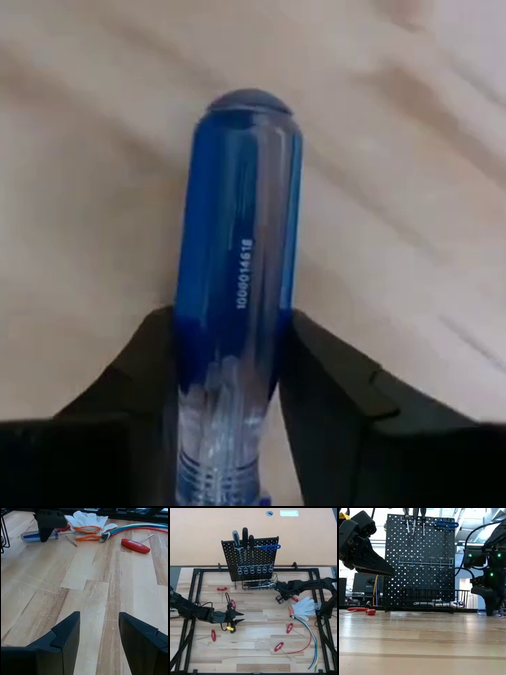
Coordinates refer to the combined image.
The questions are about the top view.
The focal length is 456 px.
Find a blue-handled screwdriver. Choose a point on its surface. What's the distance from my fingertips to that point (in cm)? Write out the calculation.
Where the fingertips would meet: pixel (238, 333), depth ≈ 10.9 cm
Blue-handled screwdriver: pixel (233, 267), depth ≈ 8.6 cm
Forward = object depth − fingertip depth = 8.6 − 10.9 = -2.3 cm
Right of the fingertips ≈ -0.3 cm
Down from the fingertips ≈ -1.6 cm
Straight-line distance = √(forward² + right² + down²) = √((-2.3)² + (-0.3)² + (-1.6)²) = 2.8 cm
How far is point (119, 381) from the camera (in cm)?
7.0
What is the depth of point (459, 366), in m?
0.130
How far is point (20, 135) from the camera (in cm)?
10.5
